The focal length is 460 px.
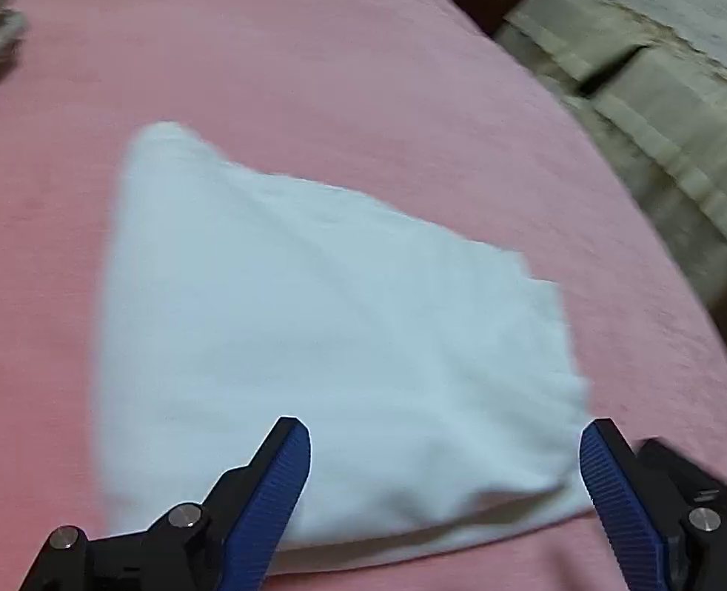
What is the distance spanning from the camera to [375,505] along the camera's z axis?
14.9 centimetres

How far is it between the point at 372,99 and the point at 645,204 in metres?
0.903

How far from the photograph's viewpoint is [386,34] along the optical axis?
0.670 m

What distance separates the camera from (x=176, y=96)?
0.352m

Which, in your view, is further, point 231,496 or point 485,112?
point 485,112

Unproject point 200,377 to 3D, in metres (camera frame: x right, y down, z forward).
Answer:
(-0.058, 0.028, 0.151)

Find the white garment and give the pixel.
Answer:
(332, 340)

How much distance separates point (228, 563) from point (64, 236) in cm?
23.1

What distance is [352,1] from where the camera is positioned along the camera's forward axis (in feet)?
2.502

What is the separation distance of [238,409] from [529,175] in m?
0.435

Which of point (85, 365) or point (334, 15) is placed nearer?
point (85, 365)

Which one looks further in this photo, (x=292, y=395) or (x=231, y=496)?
(x=292, y=395)

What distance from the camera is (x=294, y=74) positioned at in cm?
44.6

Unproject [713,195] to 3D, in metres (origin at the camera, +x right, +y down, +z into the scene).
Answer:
(0.808, -0.247, 0.820)

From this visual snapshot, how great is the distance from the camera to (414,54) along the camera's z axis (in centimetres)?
63.6

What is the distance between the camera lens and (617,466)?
82 millimetres

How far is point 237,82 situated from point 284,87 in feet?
0.162

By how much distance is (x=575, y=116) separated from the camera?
48.64 inches
